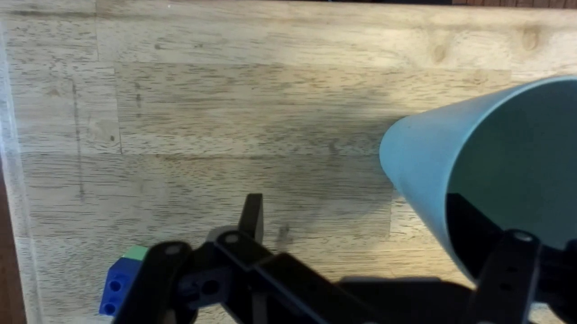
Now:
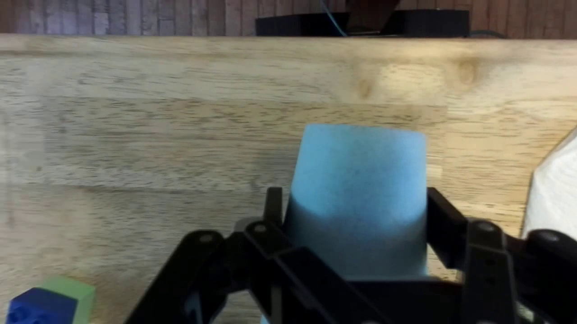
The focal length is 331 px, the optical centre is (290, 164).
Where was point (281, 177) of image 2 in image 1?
[359, 139]
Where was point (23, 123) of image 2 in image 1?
[94, 90]
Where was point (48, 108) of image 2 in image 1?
[121, 74]
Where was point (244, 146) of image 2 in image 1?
[325, 110]
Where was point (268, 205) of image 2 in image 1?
on the gripper
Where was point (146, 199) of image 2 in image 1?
[226, 165]
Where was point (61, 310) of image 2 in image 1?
hidden
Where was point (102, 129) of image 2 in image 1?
[180, 96]
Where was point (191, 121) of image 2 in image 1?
[272, 87]
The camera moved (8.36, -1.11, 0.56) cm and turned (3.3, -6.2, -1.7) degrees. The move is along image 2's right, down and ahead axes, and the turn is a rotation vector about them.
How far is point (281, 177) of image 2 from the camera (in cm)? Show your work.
Match in image 1: (359, 139)
Lens distortion: small
Without the rotation = (359, 139) rotated by (-3.3, 6.2, 1.7) degrees = (398, 160)
Parallax in x = 398 - 281 = 117 px
Pixels from centre = 398 - 290 = 108 px
Depth = (focal length * move right - pixels from centre * move ahead) / parallax = (331 * 8.36 - 108 * 0.56) / 117 = (2767.16 - 60.48) / 117 = 2706.68 / 117 = 23.1 cm
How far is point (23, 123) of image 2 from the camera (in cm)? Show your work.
Match in image 1: (94, 90)
Lens distortion: small
Without the rotation = (94, 90) rotated by (-3.3, 6.2, 1.7) degrees = (143, 108)
Parallax in x = 143 - 23 = 120 px
Pixels from centre = 143 - 290 = -147 px
Depth = (focal length * move right - pixels from centre * move ahead) / parallax = (331 * 8.36 - (-147) * 0.56) / 120 = (2767.16 - (-82.32)) / 120 = 2849.48 / 120 = 23.7 cm
